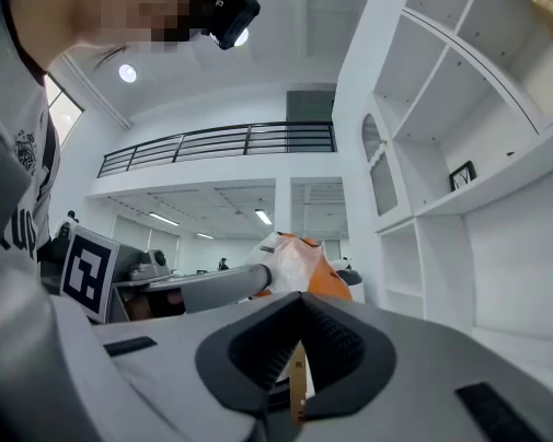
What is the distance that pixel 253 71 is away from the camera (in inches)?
111.00

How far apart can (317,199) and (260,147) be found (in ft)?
4.798

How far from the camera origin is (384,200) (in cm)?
59.3

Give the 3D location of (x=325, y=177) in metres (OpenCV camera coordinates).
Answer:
(0.697, -0.620, 2.233)

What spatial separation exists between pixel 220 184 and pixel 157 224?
4.238 meters

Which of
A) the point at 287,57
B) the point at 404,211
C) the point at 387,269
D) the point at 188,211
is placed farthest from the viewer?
the point at 188,211

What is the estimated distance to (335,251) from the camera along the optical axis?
4721 mm

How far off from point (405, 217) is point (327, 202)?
2.893m

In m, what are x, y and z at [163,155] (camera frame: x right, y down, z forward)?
(-2.441, -1.323, 3.109)

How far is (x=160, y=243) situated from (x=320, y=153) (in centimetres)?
615.5

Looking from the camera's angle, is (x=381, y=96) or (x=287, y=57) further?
(x=287, y=57)

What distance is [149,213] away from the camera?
426.8 centimetres

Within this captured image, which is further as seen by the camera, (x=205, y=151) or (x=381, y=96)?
(x=205, y=151)

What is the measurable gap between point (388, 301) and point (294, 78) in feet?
12.795

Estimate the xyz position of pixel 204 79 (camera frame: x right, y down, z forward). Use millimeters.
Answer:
(-1807, -3203, 2987)

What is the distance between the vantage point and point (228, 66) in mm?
2795

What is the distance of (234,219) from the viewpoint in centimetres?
440.1

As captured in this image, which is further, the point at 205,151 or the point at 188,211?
the point at 188,211

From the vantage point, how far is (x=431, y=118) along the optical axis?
0.342 m

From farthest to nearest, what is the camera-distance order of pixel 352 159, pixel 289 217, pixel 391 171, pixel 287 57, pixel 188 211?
pixel 188 211 > pixel 287 57 > pixel 289 217 > pixel 352 159 > pixel 391 171

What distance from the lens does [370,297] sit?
124.0 centimetres

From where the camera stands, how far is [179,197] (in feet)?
11.464

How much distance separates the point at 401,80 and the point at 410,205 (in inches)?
22.66
